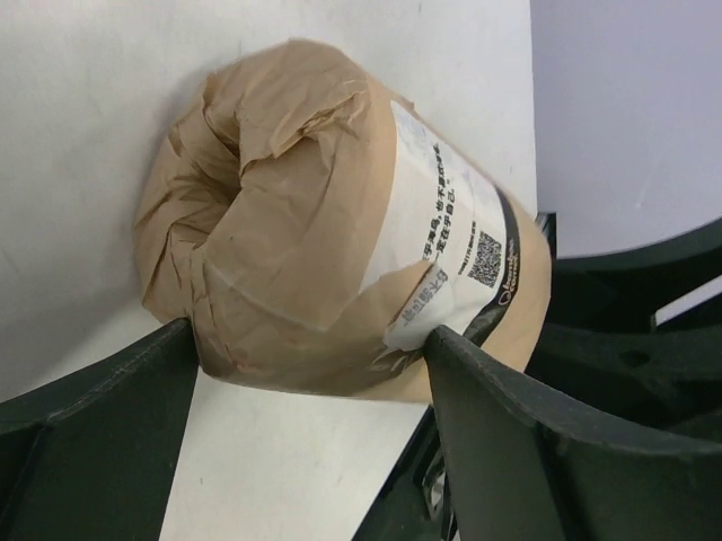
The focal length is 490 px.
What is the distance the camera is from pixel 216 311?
0.409ft

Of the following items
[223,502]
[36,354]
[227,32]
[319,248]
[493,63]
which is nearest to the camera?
[319,248]

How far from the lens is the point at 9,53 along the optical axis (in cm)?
12.4

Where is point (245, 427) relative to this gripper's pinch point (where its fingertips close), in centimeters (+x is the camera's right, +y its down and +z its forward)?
(-3.9, 5.5, 7.7)

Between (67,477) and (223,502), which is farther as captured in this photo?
(223,502)

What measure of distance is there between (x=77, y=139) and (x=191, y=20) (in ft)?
0.203

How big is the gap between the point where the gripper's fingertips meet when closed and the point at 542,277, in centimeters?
8.6

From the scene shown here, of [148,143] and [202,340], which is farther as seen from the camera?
[148,143]

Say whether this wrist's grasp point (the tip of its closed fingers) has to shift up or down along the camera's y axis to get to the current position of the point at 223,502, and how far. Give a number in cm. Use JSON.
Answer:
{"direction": "down", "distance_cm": 8.9}

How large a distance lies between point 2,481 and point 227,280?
2.71 inches

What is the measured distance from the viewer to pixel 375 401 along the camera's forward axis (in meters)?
0.332

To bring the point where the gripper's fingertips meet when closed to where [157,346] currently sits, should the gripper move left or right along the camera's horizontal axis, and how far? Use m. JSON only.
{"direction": "left", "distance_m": 0.034}

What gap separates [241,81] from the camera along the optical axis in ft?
0.446

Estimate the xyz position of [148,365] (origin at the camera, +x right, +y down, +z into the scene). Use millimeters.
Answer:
(-47, 21, 104)

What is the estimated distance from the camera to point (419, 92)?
31.9 centimetres

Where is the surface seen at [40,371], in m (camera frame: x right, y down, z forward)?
(-0.099, 0.031, 0.143)

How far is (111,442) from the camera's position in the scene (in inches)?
3.42

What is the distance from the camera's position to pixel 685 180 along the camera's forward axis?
0.533 m

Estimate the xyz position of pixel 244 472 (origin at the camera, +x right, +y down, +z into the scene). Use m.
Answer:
(-0.056, 0.097, 0.230)

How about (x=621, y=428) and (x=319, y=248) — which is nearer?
(x=621, y=428)

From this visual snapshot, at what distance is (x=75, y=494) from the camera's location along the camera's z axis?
7.5 cm

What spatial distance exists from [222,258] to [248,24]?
120 mm

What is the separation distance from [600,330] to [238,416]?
0.169 metres

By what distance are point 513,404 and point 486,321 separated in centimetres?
7.2

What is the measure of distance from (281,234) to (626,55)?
51.0 cm

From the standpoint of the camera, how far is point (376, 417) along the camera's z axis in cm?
33.6

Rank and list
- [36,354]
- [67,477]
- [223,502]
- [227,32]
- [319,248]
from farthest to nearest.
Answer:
[223,502] > [227,32] > [36,354] > [319,248] > [67,477]
